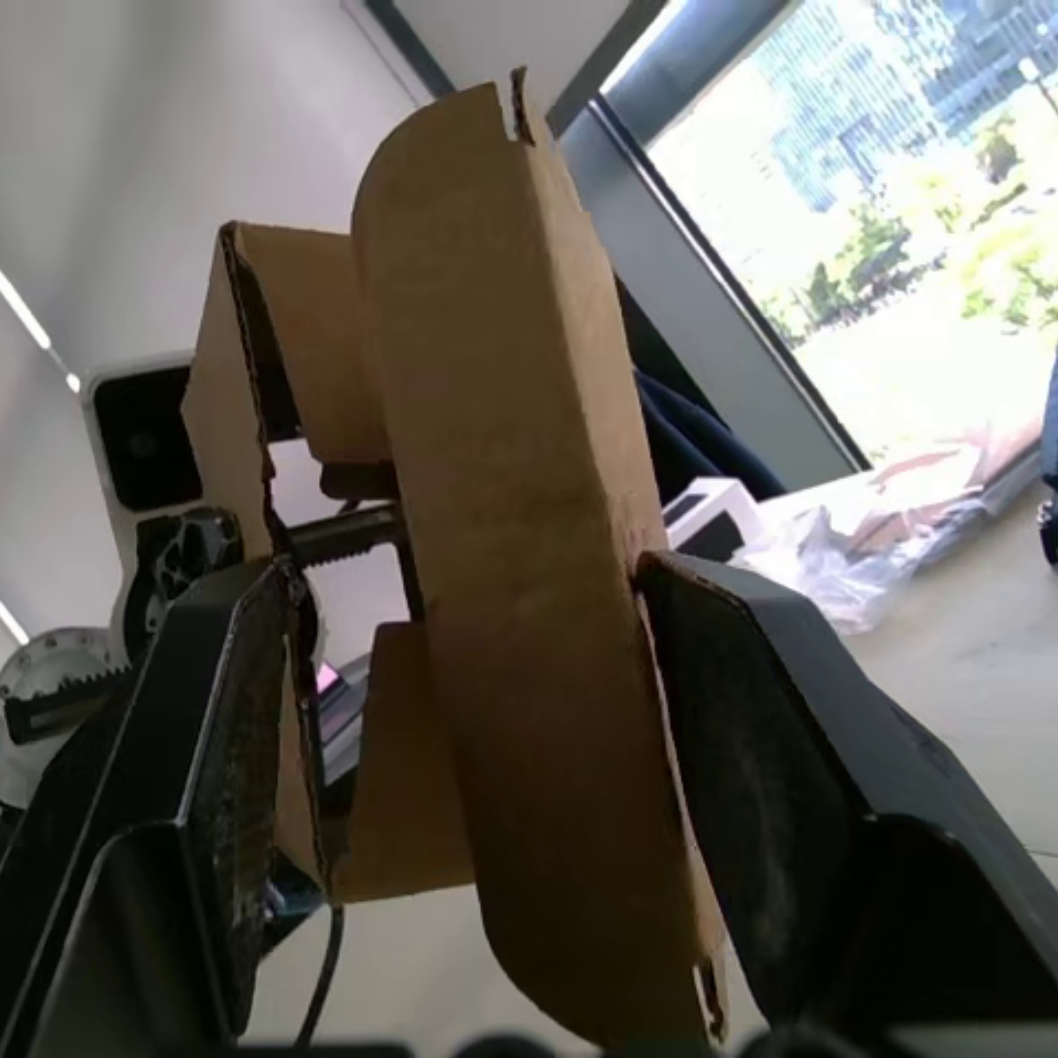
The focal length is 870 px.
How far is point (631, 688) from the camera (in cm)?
8.5
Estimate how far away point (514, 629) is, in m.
0.09
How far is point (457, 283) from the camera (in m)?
0.09
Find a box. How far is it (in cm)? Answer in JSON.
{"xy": [441, 347], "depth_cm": 9.1}
